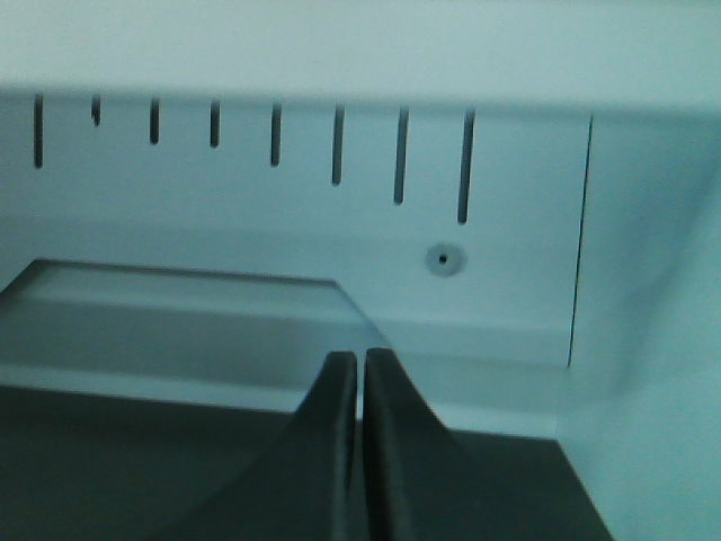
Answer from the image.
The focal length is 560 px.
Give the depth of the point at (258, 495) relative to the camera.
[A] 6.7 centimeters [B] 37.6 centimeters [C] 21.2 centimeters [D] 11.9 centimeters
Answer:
A
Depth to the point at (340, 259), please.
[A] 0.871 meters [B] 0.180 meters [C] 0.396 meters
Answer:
A
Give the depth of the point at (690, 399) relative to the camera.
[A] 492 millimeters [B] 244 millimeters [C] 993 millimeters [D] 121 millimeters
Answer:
A
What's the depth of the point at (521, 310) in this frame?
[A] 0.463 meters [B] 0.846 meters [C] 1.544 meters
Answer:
B
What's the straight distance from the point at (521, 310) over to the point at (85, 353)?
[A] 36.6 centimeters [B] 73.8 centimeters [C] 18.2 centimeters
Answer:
B
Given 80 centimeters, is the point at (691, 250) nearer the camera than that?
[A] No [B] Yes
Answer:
B
